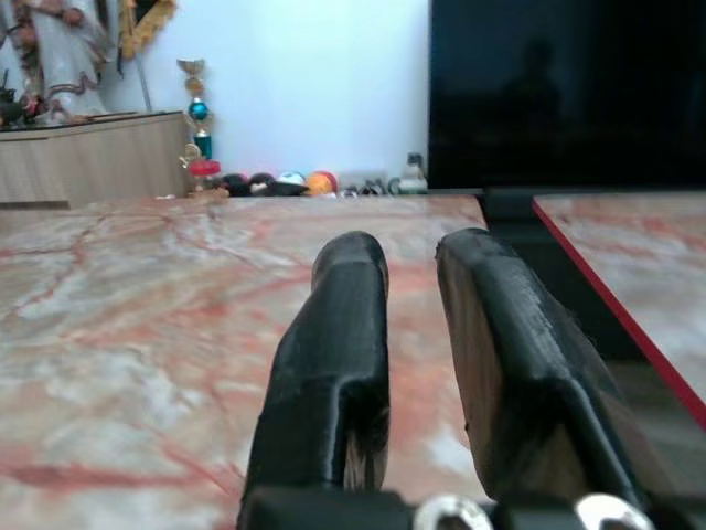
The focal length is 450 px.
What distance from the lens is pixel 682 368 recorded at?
0.342 metres

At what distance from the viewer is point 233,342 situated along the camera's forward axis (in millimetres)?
415

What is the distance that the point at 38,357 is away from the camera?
408 mm

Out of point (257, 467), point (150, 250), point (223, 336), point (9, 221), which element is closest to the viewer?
point (257, 467)

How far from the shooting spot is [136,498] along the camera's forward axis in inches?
10.16

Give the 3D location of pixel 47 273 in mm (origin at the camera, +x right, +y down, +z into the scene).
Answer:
(-428, 13, 610)

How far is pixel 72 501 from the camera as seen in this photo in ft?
0.849

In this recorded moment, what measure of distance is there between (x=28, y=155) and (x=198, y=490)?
1.088 m

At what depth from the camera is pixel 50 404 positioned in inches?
13.49

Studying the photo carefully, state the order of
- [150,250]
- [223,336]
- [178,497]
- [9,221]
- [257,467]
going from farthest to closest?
1. [9,221]
2. [150,250]
3. [223,336]
4. [178,497]
5. [257,467]

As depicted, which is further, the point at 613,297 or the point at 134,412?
the point at 613,297

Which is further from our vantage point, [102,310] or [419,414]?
[102,310]

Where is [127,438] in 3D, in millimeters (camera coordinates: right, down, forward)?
(-158, 121, 304)

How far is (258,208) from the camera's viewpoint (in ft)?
2.951

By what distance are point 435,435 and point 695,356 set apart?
234 millimetres

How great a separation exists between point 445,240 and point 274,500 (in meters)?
0.061

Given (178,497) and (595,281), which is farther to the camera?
(595,281)

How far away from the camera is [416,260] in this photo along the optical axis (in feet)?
1.932

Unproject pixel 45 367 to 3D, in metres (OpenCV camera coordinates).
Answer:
(-0.276, 0.092, 0.392)

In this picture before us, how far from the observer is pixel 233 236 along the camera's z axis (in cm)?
72.4

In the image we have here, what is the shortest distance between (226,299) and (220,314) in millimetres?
36

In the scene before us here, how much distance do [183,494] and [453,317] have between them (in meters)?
0.245

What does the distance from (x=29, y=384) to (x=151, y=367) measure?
98 mm
